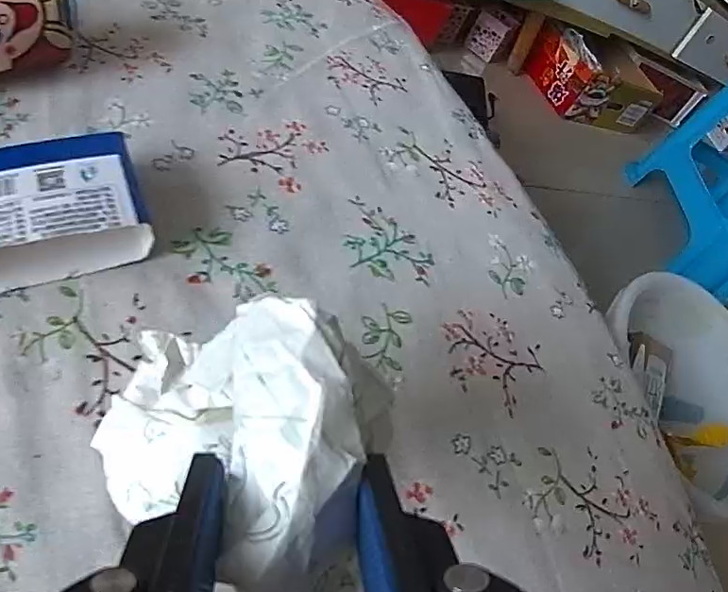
<question>distance camera the point at column 84, row 8</question>
<answer>11.9 inches</answer>
<question>What's the as-the-crow-flies distance from the point at column 16, row 215 to the point at column 447, row 480?</question>
<answer>7.8 inches</answer>
<question>Find the distance between the point at column 665, row 222 and the point at column 84, row 8.</question>
<answer>44.8 inches</answer>
<question>what is distance of the point at column 205, row 299 to the camera</question>
<answer>9.0 inches</answer>
<question>Tell me the distance from the viewpoint to the point at column 618, row 265.</question>
<answer>36.8 inches</answer>
<question>Checking: how far is the point at column 49, row 189 from my camera right now?</question>
<answer>7.8 inches</answer>
